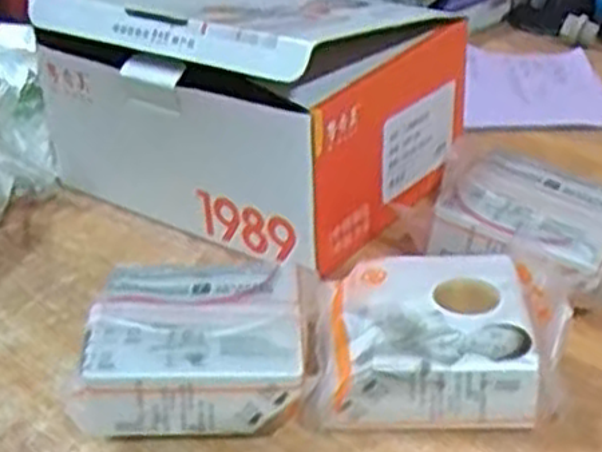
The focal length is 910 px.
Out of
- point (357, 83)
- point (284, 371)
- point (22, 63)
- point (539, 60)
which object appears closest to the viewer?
point (284, 371)

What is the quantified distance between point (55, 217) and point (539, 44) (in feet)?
1.462

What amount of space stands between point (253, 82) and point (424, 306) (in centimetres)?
13.8

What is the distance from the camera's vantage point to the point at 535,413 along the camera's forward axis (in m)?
0.369

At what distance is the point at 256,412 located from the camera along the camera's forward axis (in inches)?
14.48

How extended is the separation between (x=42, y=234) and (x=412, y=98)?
0.744 feet

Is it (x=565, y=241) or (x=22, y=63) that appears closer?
(x=565, y=241)

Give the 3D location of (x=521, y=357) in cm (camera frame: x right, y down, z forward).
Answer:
(8.7, 5.2, 36.3)

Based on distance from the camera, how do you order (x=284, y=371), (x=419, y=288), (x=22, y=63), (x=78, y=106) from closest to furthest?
(x=284, y=371), (x=419, y=288), (x=78, y=106), (x=22, y=63)

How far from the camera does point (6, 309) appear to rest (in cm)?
46.3

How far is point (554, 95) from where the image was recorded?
26.31 inches

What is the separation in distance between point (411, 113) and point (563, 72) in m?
0.246

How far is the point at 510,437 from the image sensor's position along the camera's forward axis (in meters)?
0.374

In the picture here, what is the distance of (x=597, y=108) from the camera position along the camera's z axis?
0.647m

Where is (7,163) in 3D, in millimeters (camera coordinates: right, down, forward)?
(-180, -38, 558)

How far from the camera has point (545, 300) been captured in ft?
1.378

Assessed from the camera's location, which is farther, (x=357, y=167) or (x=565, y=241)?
(x=357, y=167)

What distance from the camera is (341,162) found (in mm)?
463

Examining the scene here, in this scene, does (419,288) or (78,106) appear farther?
(78,106)

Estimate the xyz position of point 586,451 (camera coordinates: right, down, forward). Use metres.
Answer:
(0.114, 0.090, 0.367)

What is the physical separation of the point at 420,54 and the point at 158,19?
145 mm

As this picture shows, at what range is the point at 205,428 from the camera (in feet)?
1.216

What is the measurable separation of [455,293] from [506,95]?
30.4 centimetres
